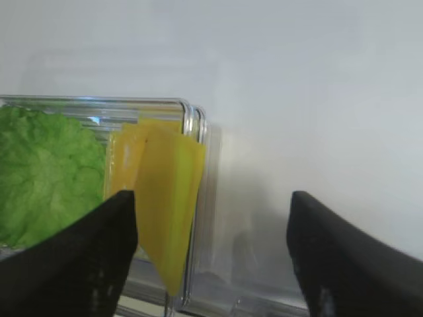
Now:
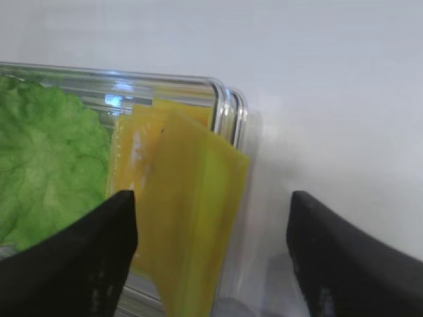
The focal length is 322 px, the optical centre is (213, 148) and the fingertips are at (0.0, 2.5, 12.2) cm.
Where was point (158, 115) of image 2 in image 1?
[142, 129]
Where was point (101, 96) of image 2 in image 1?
[96, 119]
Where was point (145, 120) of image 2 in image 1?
[132, 133]
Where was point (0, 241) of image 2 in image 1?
[13, 244]
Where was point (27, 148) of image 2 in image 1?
[34, 165]
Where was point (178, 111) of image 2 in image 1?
[157, 125]
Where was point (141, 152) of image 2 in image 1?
[130, 159]
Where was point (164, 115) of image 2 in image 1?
[147, 128]
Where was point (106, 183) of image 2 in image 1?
[103, 187]
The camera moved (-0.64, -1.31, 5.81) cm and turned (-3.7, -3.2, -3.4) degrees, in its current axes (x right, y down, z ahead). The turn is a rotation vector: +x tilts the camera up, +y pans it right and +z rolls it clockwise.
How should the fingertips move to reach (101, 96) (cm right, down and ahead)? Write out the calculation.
Match in image 1: (96, 119)
Lens distortion: small
With the camera's turn undone = (96, 119) rotated by (3.7, 3.2, 3.4) degrees = (118, 92)
Disparity in x = 118 - 101 = 17 px
Pixels from centre = 118 - 213 = -95 px
Depth = (focal length * move right - pixels from centre * move ahead) / disparity = (322 * (-0.64) - (-95) * 5.81) / 17 = (-206.08 - (-551.95)) / 17 = 345.87 / 17 = 20.3 cm
Right of the camera = (x - centre x) * depth / focal length = (101 - 213) * 20.3 / 322 = -7.1 cm
Down from the camera = (y - centre y) * depth / focal length = (96 - 148) * 20.3 / 322 = -3.3 cm
Offset = (right, down, depth) - fingertips = (-7.1, -3.3, 20.3) - (0.0, 2.5, 12.2) = (-7.1, -5.8, 8.1) cm
Between the fingers? no
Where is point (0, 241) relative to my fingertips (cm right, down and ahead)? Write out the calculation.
Match in image 1: (13, 244)
Lens distortion: small
With the camera's turn undone = (13, 244) rotated by (3.7, 3.2, 3.4) degrees = (36, 208)
Disparity in x = 36 - 0 = 36 px
Pixels from centre = 36 - 213 = -177 px
Depth = (focal length * move right - pixels from centre * move ahead) / disparity = (322 * (-0.64) - (-177) * 5.81) / 36 = (-206.08 - (-1028.37)) / 36 = 822.29 / 36 = 22.8 cm
Right of the camera = (x - centre x) * depth / focal length = (0 - 213) * 22.8 / 322 = -15.1 cm
Down from the camera = (y - centre y) * depth / focal length = (241 - 148) * 22.8 / 322 = 6.6 cm
Offset = (right, down, depth) - fingertips = (-15.1, 6.6, 22.8) - (0.0, 2.5, 12.2) = (-15.1, 4.1, 10.6) cm
Between the fingers? no
